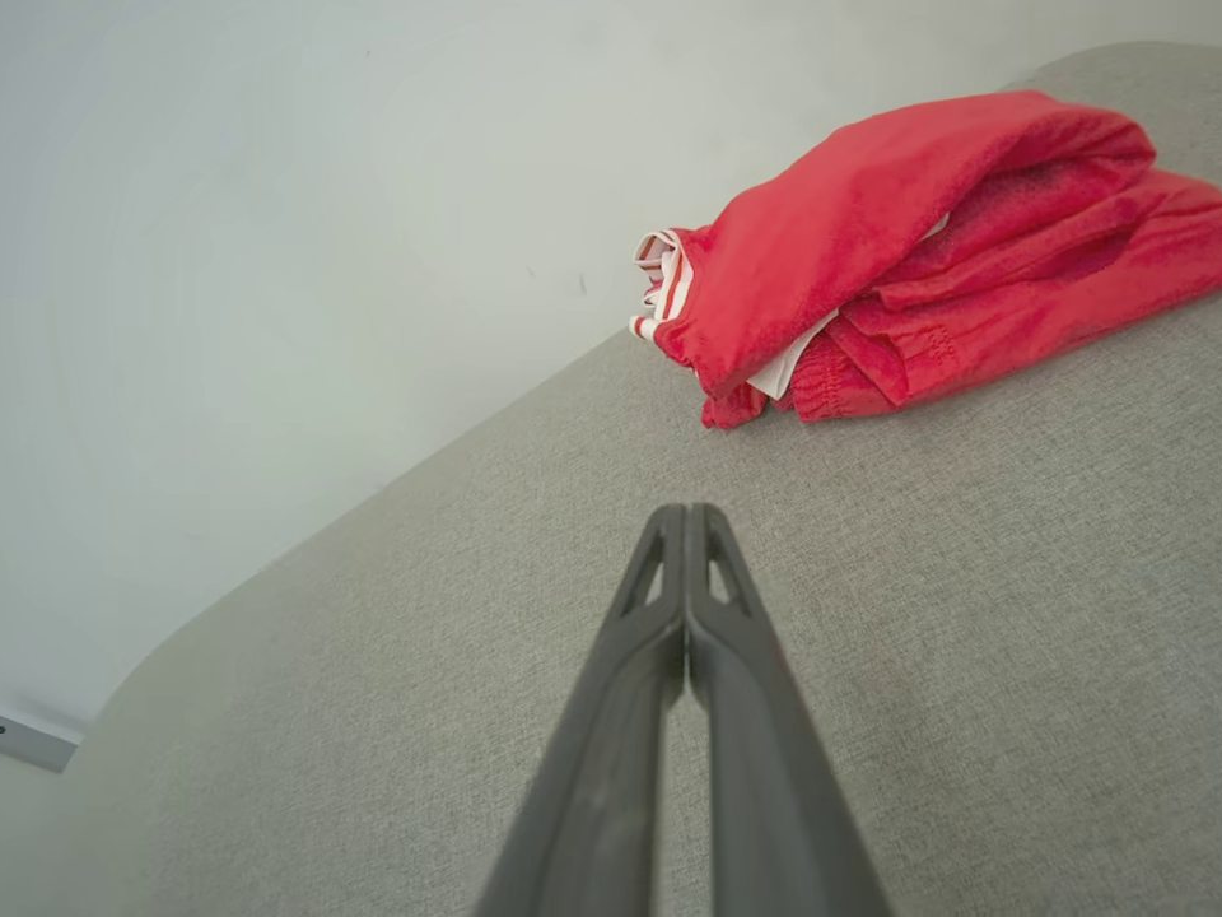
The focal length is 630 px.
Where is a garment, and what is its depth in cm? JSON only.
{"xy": [938, 255], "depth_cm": 23.7}
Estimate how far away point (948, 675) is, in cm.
17.8
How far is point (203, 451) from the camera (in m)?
0.643
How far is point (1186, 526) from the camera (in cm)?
17.0
